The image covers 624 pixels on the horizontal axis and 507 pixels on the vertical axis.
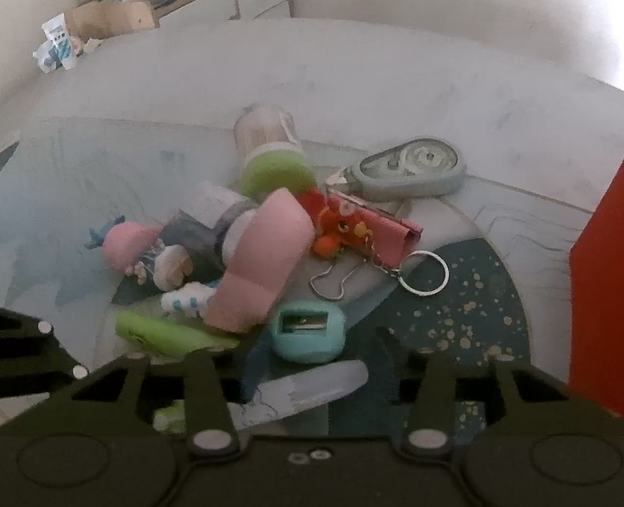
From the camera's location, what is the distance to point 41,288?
0.195 meters

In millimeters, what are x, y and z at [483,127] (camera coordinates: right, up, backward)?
(140, 105, -265)

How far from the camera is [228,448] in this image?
5.5cm

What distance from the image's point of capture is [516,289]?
169 millimetres

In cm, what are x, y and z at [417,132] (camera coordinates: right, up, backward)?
(8.1, 9.4, -26.3)

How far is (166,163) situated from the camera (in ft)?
0.868

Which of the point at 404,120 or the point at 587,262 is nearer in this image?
the point at 587,262

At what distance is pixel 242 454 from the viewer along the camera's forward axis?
55 millimetres

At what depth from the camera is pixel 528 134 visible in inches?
10.17

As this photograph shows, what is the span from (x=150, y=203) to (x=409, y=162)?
18.0cm

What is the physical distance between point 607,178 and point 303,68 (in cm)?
31.1

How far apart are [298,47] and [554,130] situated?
0.303 meters

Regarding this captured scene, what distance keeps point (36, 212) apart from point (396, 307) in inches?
11.40

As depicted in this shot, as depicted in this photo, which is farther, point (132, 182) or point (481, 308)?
point (132, 182)

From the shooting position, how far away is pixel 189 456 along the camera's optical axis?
53 millimetres

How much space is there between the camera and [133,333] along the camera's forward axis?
151 mm

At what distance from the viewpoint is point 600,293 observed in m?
0.131

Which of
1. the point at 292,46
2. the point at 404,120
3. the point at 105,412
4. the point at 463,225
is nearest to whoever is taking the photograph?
the point at 105,412

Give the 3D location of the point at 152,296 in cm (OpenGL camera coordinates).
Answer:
(-8.6, -2.3, -18.2)

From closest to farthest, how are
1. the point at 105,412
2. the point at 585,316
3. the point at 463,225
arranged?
the point at 105,412 < the point at 585,316 < the point at 463,225

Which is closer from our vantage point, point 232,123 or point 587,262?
point 587,262

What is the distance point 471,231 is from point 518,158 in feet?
0.322

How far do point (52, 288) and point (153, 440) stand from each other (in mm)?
200
